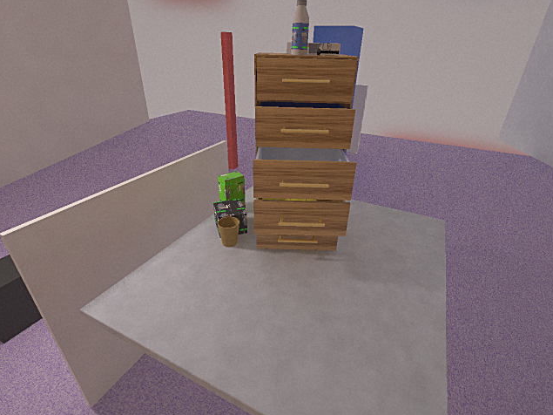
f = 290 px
Prompt: The bottle at [300, 29] — depth?
Response: Around 88.5 cm.

Prompt: How far is the cup at [228, 233] from where the picture was taken?
Response: Around 106.0 cm.

Prompt: How much distance separates the camera from the box at [232, 187]?
Response: Around 127.2 cm.

Prompt: Tell me how much more distant the surface at [220, 209] is than the surface at [332, 77].
Response: Around 27.3 cm.

Prompt: The surface at [360, 226] vs the surface at [307, 240]: how much deeper into the scene is the first?
Response: Around 22.2 cm.

Prompt: Which is farther away in this picture, the surface at [242, 211] or the surface at [202, 317]?
Response: The surface at [242, 211].

Prompt: Could you estimate how far the surface at [130, 266] is from the camera?
Response: Around 125.8 cm.

Prompt: Taking depth into account, what's the distance between the cup at [228, 233] and the bottle at [300, 29]?
Response: Around 69.6 cm.

